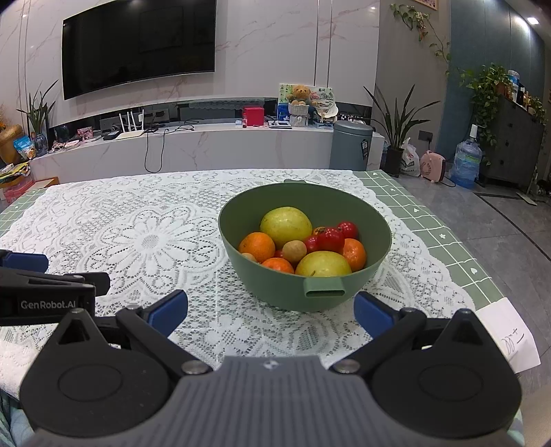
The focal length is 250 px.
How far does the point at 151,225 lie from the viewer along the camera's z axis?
412mm

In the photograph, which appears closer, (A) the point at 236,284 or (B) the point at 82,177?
(A) the point at 236,284

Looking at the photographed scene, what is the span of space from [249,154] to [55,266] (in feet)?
4.772

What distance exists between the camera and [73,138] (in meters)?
1.565

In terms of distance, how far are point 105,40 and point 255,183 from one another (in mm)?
1763

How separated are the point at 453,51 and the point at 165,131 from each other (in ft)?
8.269

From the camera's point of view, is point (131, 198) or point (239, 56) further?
point (239, 56)

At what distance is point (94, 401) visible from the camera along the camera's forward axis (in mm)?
36

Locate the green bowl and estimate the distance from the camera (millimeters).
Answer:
(375, 224), 305 millimeters

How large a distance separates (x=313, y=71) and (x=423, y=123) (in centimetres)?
111.2

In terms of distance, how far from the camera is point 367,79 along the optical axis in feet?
5.355

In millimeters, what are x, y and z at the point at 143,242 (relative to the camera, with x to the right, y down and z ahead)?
(-199, 18, 368)

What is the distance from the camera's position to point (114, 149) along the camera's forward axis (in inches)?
57.70

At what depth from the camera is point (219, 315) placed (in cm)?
27.1

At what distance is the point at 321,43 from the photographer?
57.82 inches

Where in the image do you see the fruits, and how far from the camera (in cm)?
[300, 245], 29.6 cm

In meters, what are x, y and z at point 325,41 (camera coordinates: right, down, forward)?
(0.394, -1.371, 1.456)

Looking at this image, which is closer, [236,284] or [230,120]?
[236,284]

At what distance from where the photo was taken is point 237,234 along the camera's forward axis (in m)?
0.323
